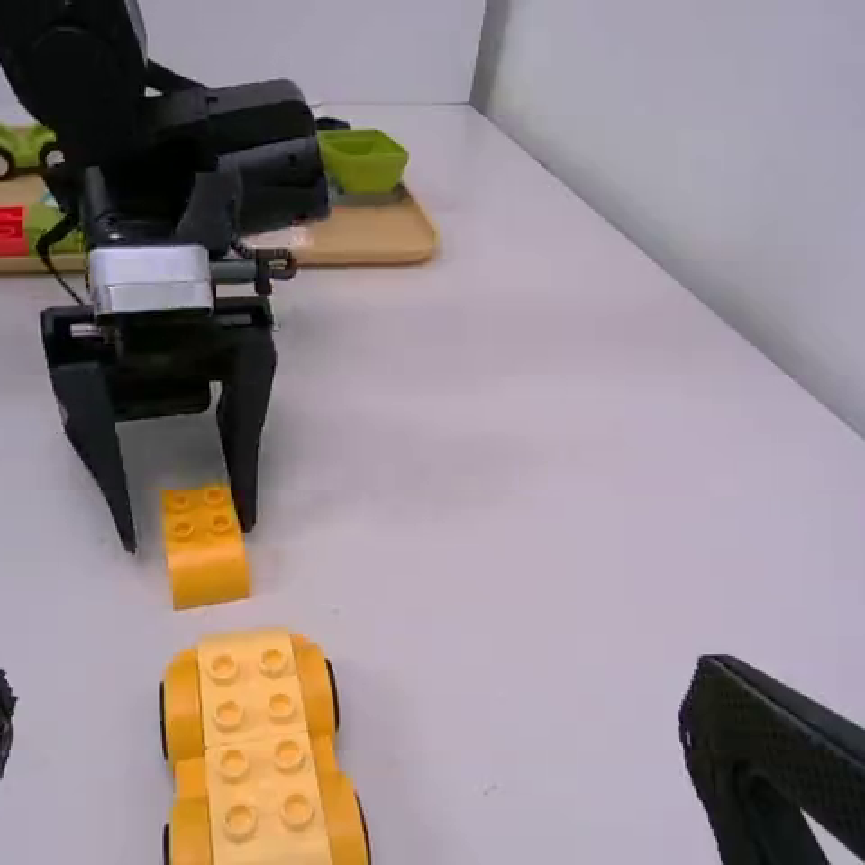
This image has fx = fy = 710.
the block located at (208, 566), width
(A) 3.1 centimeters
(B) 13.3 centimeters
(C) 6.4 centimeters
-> (A)
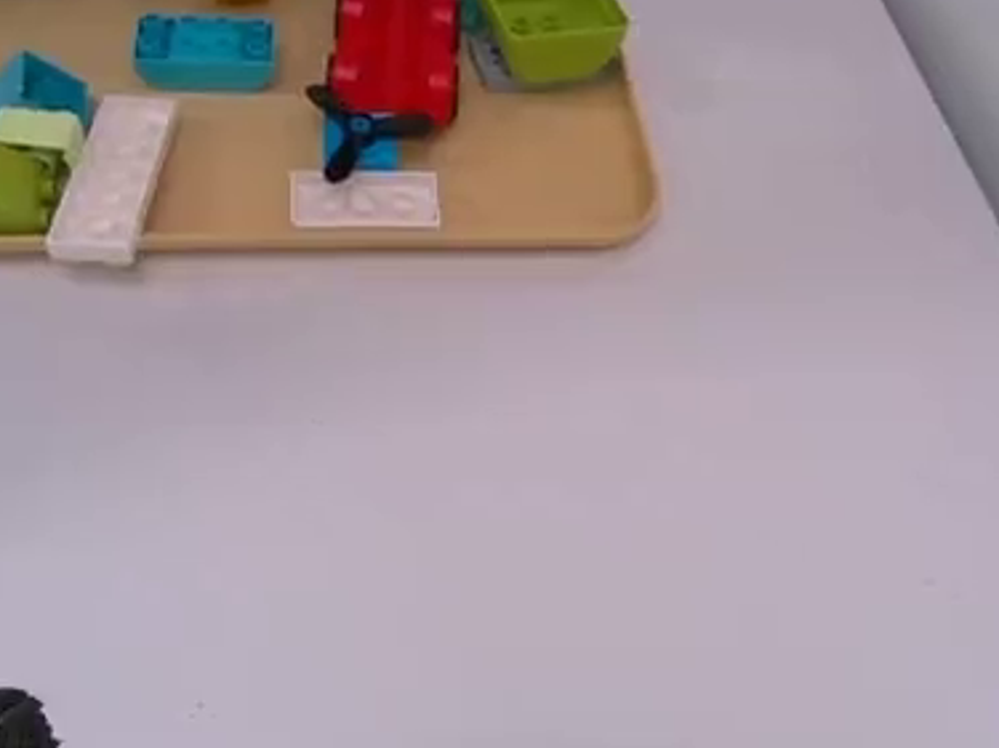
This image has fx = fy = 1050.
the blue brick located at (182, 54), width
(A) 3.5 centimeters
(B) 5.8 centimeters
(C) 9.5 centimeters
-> (A)
